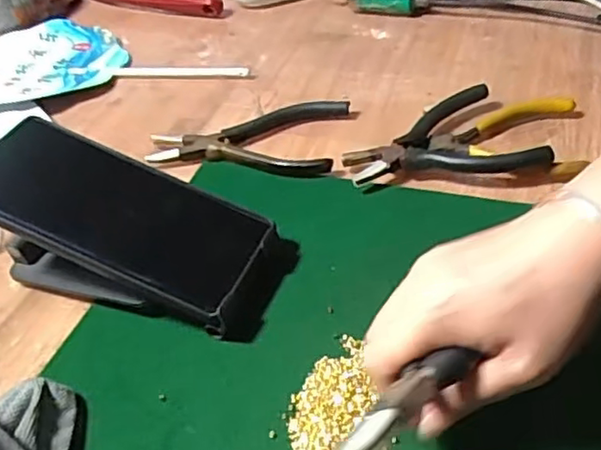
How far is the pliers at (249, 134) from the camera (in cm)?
47.2
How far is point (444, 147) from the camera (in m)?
0.425
